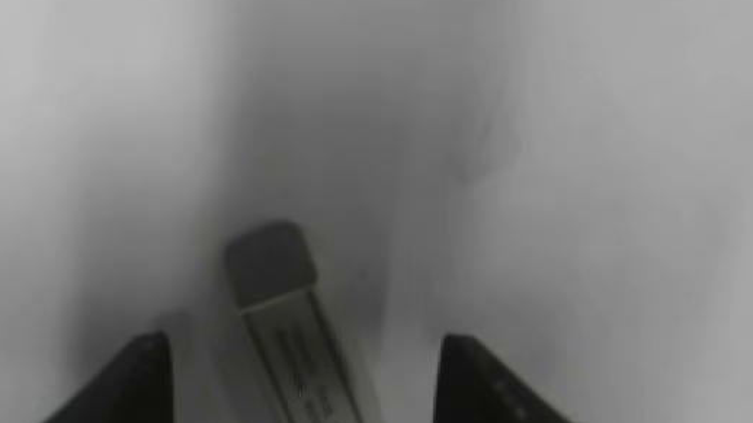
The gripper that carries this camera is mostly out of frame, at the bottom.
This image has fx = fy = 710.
0.03 m forward along the gripper axis — would that still leave it short of the eraser at (311,383)?
No
